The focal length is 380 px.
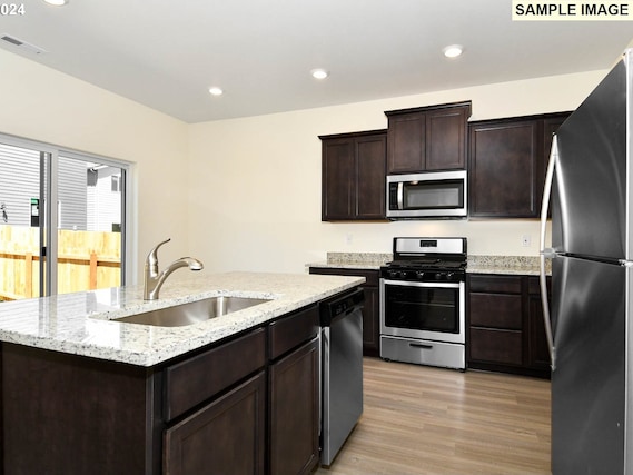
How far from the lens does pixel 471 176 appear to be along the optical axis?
3.57 meters

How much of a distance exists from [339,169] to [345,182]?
0.16 m

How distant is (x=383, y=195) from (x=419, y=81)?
116 centimetres

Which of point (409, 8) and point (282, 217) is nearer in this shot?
point (409, 8)

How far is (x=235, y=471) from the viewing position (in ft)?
4.26

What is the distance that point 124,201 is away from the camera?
451cm

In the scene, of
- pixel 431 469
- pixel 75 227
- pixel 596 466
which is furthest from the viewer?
pixel 75 227

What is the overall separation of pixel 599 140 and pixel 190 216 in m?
4.91

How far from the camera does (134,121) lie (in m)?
4.42

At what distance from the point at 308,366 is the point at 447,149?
8.72 feet

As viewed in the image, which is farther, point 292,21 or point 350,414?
point 292,21

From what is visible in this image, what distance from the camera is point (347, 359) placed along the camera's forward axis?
2.14 m

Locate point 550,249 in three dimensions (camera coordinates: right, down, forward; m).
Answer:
(1.09, 0.06, 1.72)

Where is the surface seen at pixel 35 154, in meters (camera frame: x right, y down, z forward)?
(-2.57, -0.76, 3.56)

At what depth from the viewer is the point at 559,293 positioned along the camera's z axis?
1.67m

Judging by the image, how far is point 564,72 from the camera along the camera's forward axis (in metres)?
3.45

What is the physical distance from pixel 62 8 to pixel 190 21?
2.66ft

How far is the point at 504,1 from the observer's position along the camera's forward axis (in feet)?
7.81

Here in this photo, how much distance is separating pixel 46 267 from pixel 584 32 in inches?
194

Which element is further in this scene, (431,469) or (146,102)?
(146,102)

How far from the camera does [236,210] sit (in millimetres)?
5048

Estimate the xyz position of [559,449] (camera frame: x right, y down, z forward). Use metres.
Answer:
(1.11, 0.97, 1.69)

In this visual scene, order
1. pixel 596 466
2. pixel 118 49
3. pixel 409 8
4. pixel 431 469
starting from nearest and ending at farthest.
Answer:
pixel 596 466, pixel 431 469, pixel 409 8, pixel 118 49
